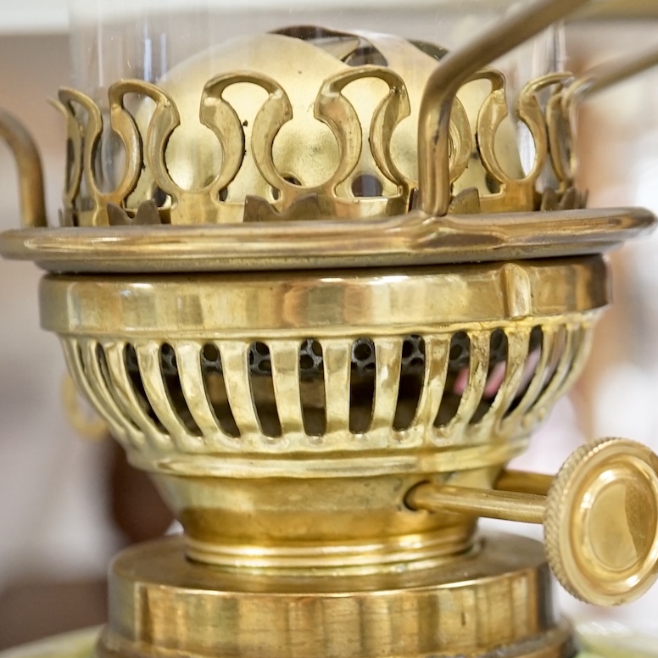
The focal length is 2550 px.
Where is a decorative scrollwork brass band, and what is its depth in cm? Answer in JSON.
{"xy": [306, 139], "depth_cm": 28.4}
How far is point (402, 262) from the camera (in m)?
0.28
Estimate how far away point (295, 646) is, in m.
0.29
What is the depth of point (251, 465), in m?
0.29
